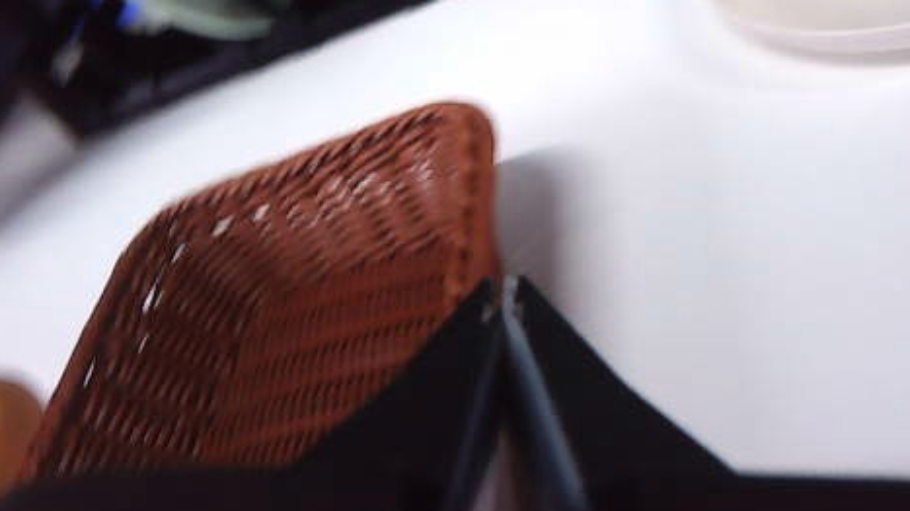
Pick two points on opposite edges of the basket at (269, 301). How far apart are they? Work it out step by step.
Physical size: about 18.7 cm
Edges: (51, 400), (491, 233)
Size in pixels = sqrt((491 - 51)^2 + (400 - 233)^2) = 471 px
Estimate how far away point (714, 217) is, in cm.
35.1
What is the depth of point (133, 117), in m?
0.699
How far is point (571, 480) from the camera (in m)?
0.078
